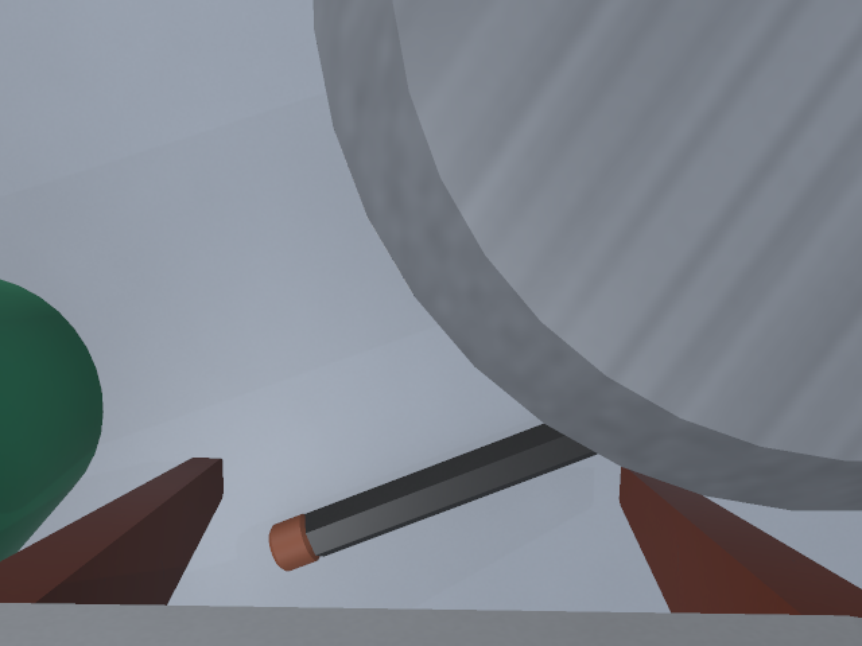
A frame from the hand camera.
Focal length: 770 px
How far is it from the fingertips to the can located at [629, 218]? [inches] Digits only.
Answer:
5.4
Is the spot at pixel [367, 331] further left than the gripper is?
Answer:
yep
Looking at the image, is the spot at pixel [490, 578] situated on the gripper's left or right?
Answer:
right
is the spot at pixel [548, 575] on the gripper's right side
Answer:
yep
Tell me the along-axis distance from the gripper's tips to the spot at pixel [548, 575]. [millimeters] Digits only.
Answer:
9
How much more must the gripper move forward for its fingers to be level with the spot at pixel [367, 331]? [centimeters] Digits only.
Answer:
1.0
